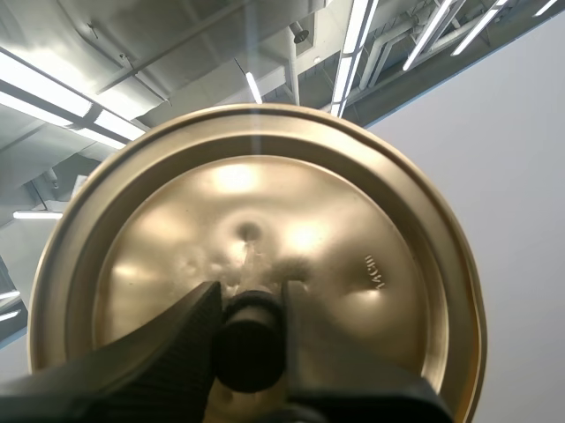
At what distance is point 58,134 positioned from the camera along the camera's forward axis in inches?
98.55

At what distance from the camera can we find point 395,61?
385.9 centimetres

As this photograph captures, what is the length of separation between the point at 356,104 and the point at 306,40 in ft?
3.897

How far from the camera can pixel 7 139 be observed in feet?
7.676

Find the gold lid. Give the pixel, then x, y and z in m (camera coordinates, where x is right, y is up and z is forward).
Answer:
[353, 248], at (0.026, -0.015, 0.136)

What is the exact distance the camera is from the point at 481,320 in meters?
0.129

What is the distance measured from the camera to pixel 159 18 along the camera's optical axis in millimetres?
2021

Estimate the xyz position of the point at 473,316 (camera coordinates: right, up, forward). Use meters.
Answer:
(0.071, -0.041, 0.130)

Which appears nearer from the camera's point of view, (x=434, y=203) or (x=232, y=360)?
(x=232, y=360)

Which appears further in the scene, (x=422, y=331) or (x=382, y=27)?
(x=382, y=27)

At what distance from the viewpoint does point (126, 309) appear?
0.139 meters

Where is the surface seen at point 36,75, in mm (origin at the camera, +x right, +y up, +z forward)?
(-1075, 578, 1449)

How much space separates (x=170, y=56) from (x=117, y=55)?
326mm

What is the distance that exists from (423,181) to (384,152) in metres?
0.019

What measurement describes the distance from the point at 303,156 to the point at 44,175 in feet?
12.609

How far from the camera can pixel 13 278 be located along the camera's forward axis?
309.0 cm

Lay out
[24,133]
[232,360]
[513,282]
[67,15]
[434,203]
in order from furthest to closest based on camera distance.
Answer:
[24,133], [67,15], [513,282], [434,203], [232,360]

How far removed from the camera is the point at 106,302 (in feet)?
0.457
